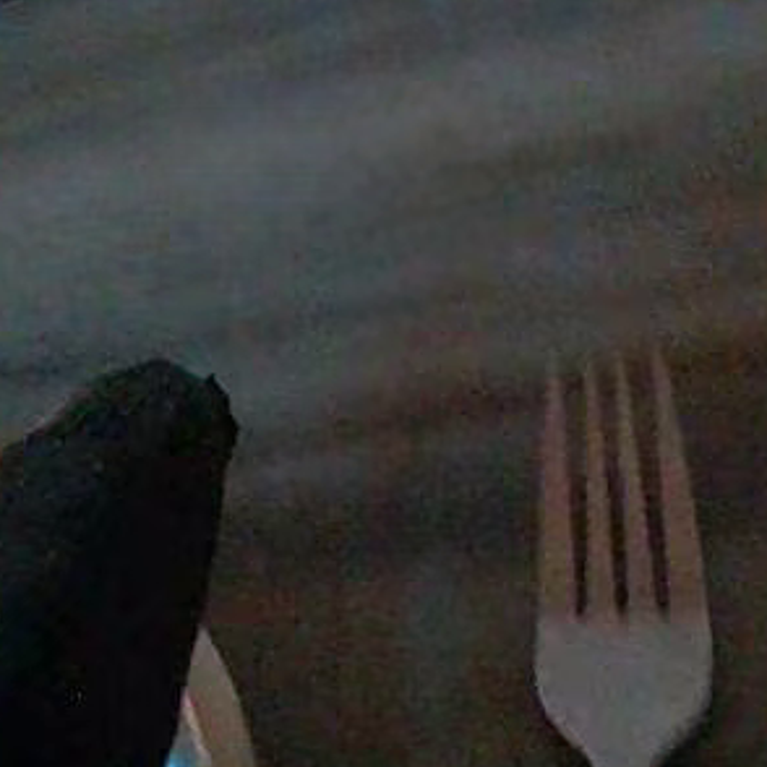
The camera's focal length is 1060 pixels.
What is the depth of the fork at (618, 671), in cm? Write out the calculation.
Physical size ≈ 2.2 cm
Opposite edges: (533, 671), (713, 671)
Size in pixels = 713 - 533 = 180 px
Distance from the camera = focal length × physical size / size in pixels = 1060 × 2.2 / 180 = 13.0 cm
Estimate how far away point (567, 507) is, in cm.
14.7
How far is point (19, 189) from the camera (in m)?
0.251
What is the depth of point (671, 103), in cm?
22.1
